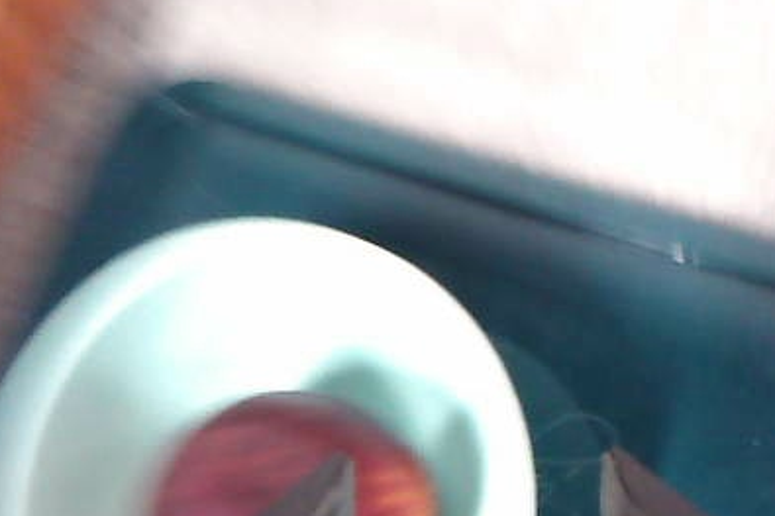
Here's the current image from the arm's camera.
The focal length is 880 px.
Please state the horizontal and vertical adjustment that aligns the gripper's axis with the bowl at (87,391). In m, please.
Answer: 0.093 m left and 0.032 m down
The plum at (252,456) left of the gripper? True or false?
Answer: true
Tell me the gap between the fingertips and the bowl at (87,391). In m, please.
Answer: approx. 0.129 m
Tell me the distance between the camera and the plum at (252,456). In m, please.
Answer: approx. 0.189 m
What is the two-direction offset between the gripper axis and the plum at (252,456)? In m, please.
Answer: 0.048 m left and 0.033 m down
